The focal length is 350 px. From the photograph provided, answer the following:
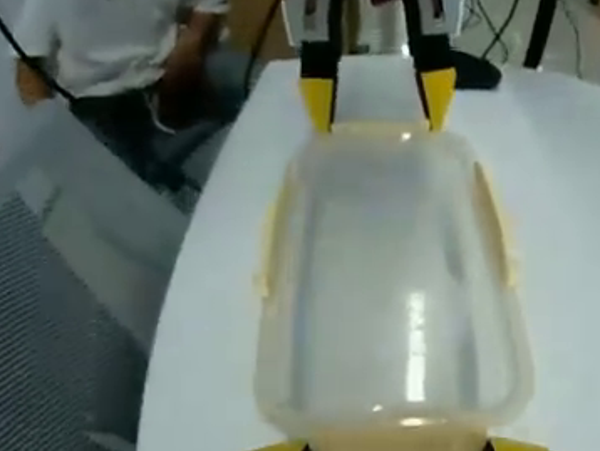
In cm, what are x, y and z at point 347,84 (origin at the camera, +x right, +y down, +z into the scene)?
(4.7, -16.5, 39.1)

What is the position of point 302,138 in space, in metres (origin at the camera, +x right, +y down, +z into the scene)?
(0.000, -0.084, 0.337)

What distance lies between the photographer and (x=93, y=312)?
22.4 cm

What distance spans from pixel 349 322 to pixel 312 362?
31mm

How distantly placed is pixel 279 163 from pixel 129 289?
16.6cm

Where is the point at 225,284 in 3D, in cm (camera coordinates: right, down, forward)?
(-5.5, 4.0, 25.2)

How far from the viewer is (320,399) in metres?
0.170

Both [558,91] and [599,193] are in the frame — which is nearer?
[599,193]

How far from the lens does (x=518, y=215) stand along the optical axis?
24.0 cm

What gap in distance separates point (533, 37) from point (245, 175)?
639 millimetres

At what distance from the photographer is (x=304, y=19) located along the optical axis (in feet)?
0.618

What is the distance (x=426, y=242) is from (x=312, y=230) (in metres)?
0.079

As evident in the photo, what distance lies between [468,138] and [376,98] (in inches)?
4.43

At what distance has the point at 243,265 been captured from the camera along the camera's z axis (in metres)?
0.258

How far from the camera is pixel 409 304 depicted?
186mm

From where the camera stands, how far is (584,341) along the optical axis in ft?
0.553

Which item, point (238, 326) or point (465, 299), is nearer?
point (465, 299)

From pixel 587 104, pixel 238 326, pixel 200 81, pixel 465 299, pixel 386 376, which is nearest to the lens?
pixel 386 376

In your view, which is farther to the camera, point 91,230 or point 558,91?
point 558,91

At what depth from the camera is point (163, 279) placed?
0.279m

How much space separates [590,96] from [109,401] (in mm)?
617

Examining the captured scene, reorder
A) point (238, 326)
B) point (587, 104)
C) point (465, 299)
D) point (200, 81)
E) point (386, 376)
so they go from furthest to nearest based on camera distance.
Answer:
point (200, 81) → point (587, 104) → point (238, 326) → point (465, 299) → point (386, 376)

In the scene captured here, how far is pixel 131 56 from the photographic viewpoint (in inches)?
30.44
